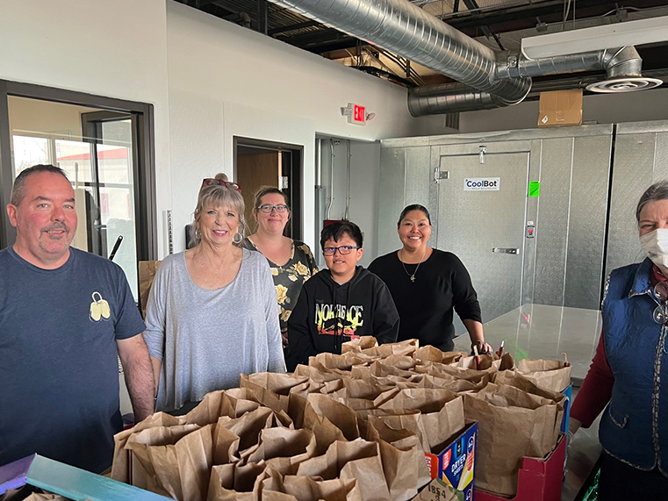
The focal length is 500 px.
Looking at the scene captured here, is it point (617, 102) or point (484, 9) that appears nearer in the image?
point (484, 9)

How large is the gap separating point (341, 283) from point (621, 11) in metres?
4.08

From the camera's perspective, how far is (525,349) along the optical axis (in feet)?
7.87

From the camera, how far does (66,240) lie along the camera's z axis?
1477 millimetres

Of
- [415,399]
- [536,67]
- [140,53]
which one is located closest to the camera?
[415,399]

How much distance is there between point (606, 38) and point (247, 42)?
9.34ft

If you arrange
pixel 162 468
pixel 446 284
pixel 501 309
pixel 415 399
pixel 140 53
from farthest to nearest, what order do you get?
pixel 501 309 → pixel 140 53 → pixel 446 284 → pixel 415 399 → pixel 162 468

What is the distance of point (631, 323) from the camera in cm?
138

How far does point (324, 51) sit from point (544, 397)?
5.41 metres

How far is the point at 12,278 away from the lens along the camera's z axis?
4.68ft

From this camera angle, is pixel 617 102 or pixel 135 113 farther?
pixel 617 102

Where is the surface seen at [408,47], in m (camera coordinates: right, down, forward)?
(0.54, -1.47, 3.64)

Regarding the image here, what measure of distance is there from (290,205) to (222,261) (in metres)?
3.08

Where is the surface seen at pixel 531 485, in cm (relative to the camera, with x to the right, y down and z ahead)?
(41, 48, 104)

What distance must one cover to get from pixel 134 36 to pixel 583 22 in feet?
13.8

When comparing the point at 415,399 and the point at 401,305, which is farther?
the point at 401,305

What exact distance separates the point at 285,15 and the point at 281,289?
3.49m

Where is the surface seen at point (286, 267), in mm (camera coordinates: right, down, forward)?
(-246, 86, 2586)

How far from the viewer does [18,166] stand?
112 inches

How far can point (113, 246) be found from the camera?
353cm

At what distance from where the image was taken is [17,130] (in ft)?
9.99

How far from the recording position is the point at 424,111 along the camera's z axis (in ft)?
20.8

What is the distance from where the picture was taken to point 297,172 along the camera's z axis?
4839 millimetres
